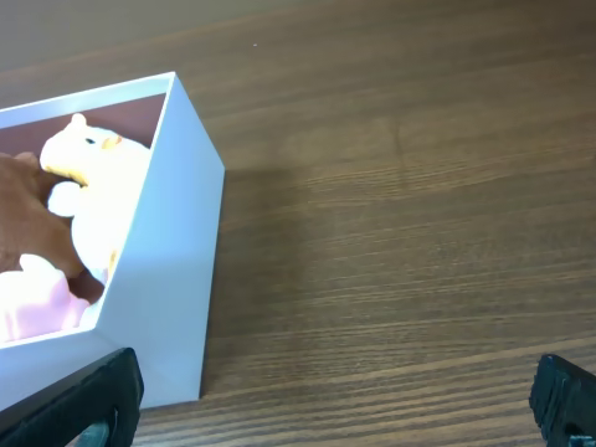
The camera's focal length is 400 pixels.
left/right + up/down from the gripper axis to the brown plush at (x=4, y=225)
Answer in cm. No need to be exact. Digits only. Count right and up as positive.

-21, -3

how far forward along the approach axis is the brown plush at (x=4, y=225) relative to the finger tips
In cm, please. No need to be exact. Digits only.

14

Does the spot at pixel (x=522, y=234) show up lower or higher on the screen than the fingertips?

higher

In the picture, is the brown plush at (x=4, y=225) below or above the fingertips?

above

